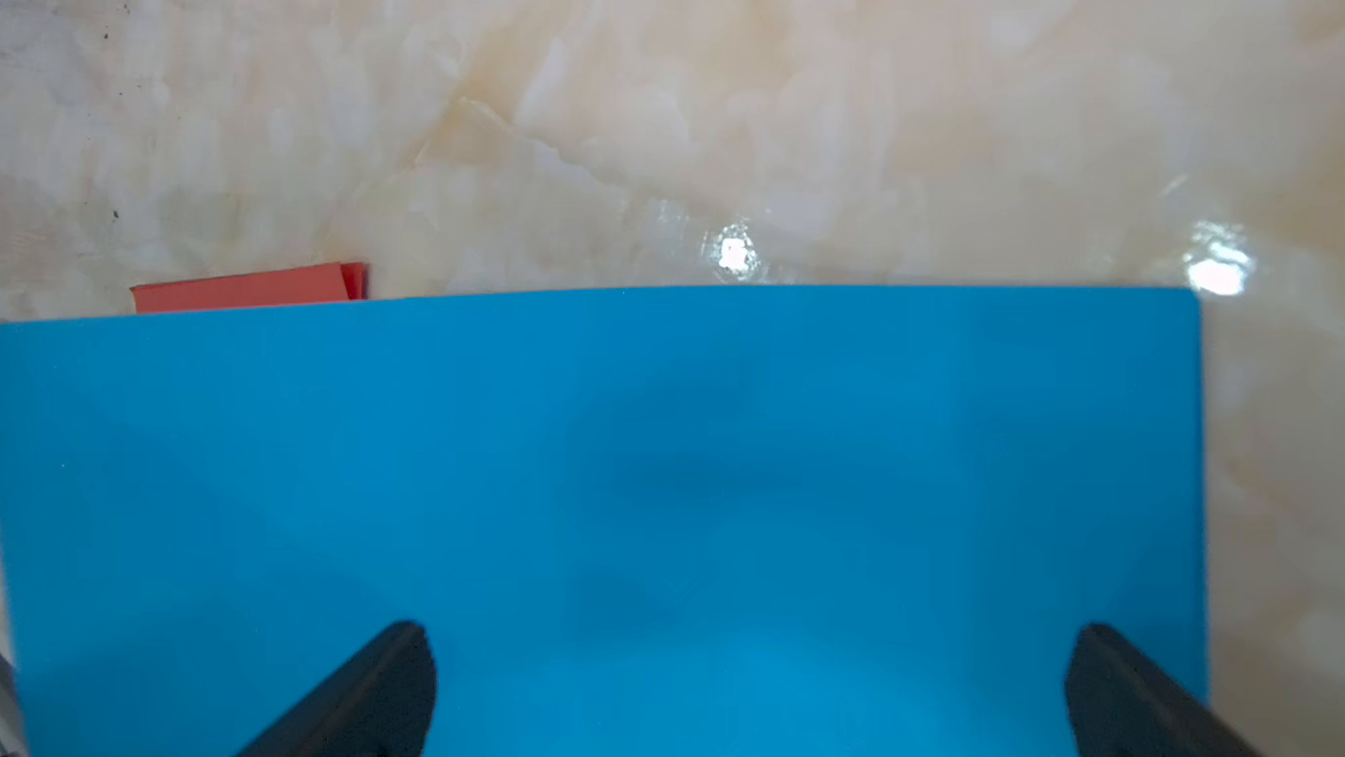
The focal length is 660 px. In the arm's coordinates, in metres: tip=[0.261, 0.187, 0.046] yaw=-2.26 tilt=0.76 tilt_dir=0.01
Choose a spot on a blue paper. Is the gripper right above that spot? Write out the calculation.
Blue paper: pixel (754, 533)
Spot straight below the gripper: (839, 615)
Error right in the image ≈ -0.016 m
Error up in the image ≈ 0.011 m
Image right, in the arm's axes = (cos(yaw), sin(yaw)) = (cos(-2.26), sin(-2.26)) = (-0.636, -0.772)
Image up, in the arm's axes = (-sin(yaw), cos(yaw)) = (0.772, -0.636)
Move = error right · image right + error up · image up = -0.016 · (-0.636, -0.772) + 0.011 · (0.772, -0.636) = (0.019, 0.005) m
New position = tip + move = (0.261, 0.187) + (0.019, 0.005) = (0.280, 0.192) m
Distance to move = √(0.019² + 0.005²) = 0.01965 m
Lined up (within 0.02 m)? 0.01965 < 0.02, so yes
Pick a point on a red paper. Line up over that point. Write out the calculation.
Red paper: pixel (248, 290)
Spot straight below the gripper: (839, 615)
Error right in the image ≈ -0.247 m
Error up in the image ≈ 0.066 m
Image right, in the arm's axes = (cos(yaw), sin(yaw)) = (cos(-2.26), sin(-2.26)) = (-0.636, -0.772)
Image up, in the arm's axes = (-sin(yaw), cos(yaw)) = (0.772, -0.636)
Move = error right · image right + error up · image up = -0.247 · (-0.636, -0.772) + 0.066 · (0.772, -0.636) = (0.208, 0.149) m
New position = tip + move = (0.261, 0.187) + (0.208, 0.149) = (0.469, 0.336) m
Distance to move = √(0.208² + 0.149²) = 0.256 m
Lined up before moving (within 0.02 m)? 0.256 ≥ 0.02, so no
